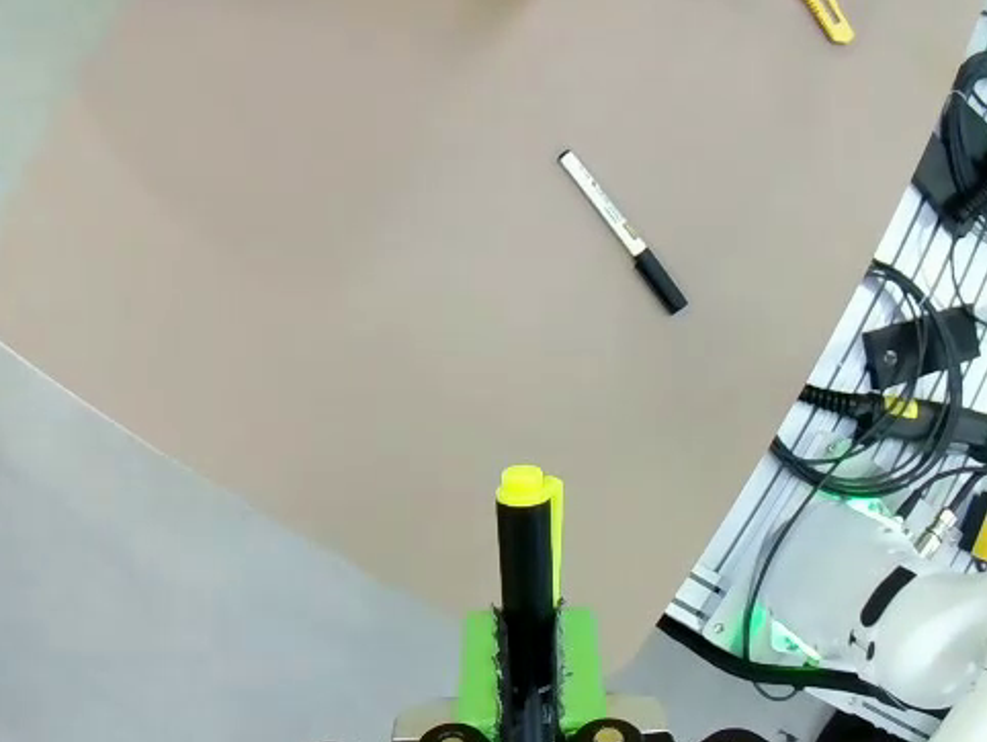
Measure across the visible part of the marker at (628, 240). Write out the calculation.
Physical size ≈ 13.6 cm
Endpoints: (564, 152), (679, 309)
Size in pixels = √((679 − 564)² + (309 − 152)²) = 195 px
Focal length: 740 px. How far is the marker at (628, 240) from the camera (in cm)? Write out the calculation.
Depth = focal length × physical size ÷ size in pixels = 740 × 13.6 ÷ 195 = 51.6 cm
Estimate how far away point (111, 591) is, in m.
1.398
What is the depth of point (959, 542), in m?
0.712
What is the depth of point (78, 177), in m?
0.458
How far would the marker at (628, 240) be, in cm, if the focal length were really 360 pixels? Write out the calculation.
Depth = focal length × physical size ÷ size in pixels = 360 × 13.6 ÷ 195 = 25.1 cm
